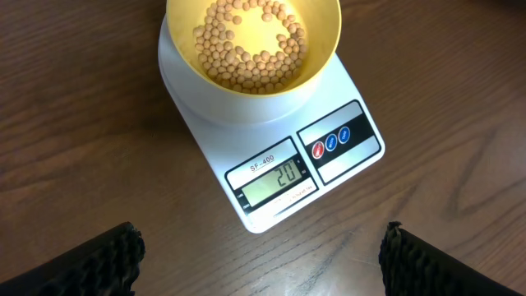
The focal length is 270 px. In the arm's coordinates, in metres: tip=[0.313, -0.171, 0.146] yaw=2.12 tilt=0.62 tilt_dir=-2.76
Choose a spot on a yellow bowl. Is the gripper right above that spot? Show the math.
Yellow bowl: pixel (316, 12)
Spot straight below the gripper: (244, 212)
Offset right in the picture ≈ 0.050 m
Offset up in the picture ≈ 0.156 m
Picture right, in the arm's axes = (cos(yaw), sin(yaw)) = (cos(2.12), sin(2.12)) = (-0.522, 0.853)
Picture up, in the arm's axes = (-sin(yaw), cos(yaw)) = (-0.853, -0.522)
Move = offset right × picture right + offset up × picture up = 0.050 × (-0.522, 0.853) + 0.156 × (-0.853, -0.522) = (-0.159, -0.039) m
Goal = tip + move = (0.313, -0.171) + (-0.159, -0.039) = (0.154, -0.210) m
Length of the move = √((-0.159)² + (-0.039)²) = 0.164 m
Lined up (within 0.02 m)? 0.164 ≥ 0.02, so no
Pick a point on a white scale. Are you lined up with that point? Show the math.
White scale: pixel (280, 160)
Spot straight below the gripper: (244, 212)
Offset right in the picture ≈ 0.030 m
Offset up in the picture ≈ 0.045 m
Picture right, in the arm's axes = (cos(yaw), sin(yaw)) = (cos(2.12), sin(2.12)) = (-0.522, 0.853)
Picture up, in the arm's axes = (-sin(yaw), cos(yaw)) = (-0.853, -0.522)
Move = offset right × picture right + offset up × picture up = 0.030 × (-0.522, 0.853) + 0.045 × (-0.853, -0.522) = (-0.054, 0.002) m
Goal = tip + move = (0.313, -0.171) + (-0.054, 0.002) = (0.259, -0.169) m
Length of the move = √((-0.054)² + 0.002²) = 0.054 m
Lined up (within 0.02 m)? 0.054 ≥ 0.02, so no
